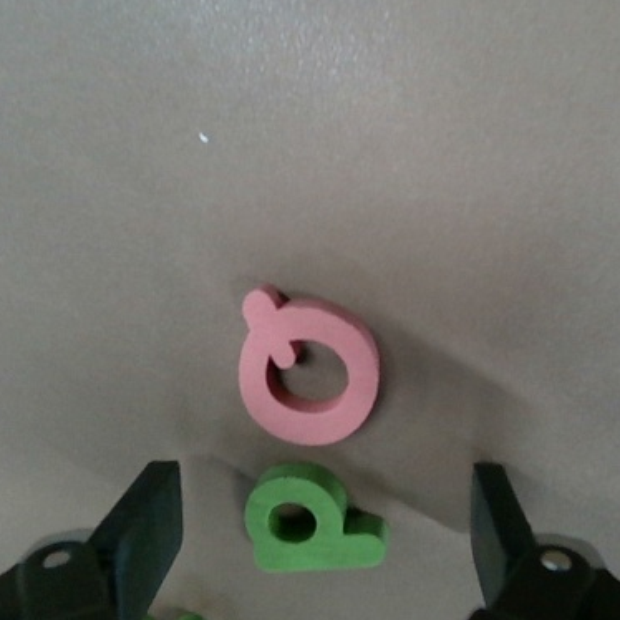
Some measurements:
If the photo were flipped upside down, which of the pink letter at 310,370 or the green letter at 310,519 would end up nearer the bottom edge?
the pink letter
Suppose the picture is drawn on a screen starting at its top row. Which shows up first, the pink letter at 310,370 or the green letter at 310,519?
the pink letter
